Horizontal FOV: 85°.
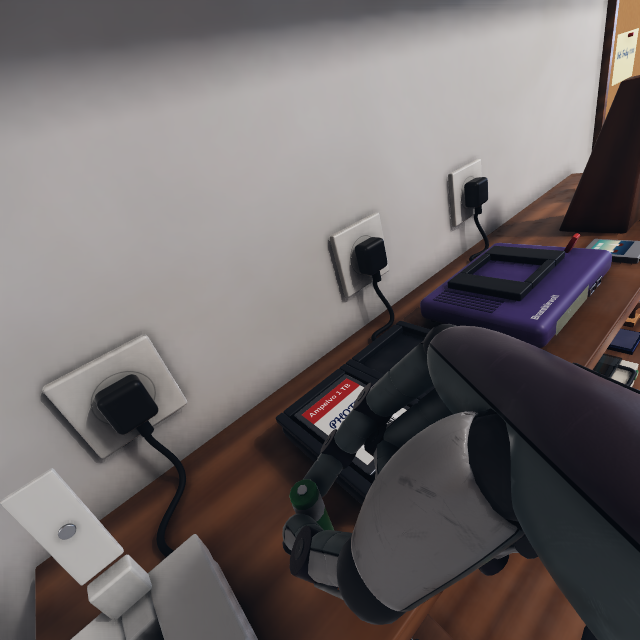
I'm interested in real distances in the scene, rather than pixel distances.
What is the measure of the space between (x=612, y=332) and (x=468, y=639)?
0.475 meters

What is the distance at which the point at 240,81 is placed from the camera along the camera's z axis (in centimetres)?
31.1

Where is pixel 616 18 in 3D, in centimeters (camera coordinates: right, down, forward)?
(63.7, -64.7, 74.2)

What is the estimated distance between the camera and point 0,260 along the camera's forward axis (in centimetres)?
24.1

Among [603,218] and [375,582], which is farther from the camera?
[603,218]

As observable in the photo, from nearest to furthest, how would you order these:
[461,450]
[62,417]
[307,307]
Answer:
1. [461,450]
2. [62,417]
3. [307,307]

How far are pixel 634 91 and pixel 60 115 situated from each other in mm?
657

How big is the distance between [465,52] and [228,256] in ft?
1.504

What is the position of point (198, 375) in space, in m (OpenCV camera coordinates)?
(-0.124, 0.057, 0.353)

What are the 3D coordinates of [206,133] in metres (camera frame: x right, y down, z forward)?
(-0.100, -0.164, 0.304)

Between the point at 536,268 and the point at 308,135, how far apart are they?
12.58 inches

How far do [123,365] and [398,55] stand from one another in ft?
1.510

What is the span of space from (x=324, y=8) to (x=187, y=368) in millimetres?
384

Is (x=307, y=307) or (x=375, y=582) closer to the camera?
(x=375, y=582)

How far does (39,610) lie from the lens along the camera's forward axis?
26.6 centimetres

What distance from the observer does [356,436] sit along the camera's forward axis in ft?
0.552

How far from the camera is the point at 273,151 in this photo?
34.6cm

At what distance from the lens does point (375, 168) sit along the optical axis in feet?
1.431

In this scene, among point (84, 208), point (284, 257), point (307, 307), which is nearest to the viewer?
point (84, 208)

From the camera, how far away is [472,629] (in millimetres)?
505

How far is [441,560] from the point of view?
0.077 metres

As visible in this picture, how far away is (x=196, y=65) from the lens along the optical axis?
0.941 feet

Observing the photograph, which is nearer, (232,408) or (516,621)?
(232,408)
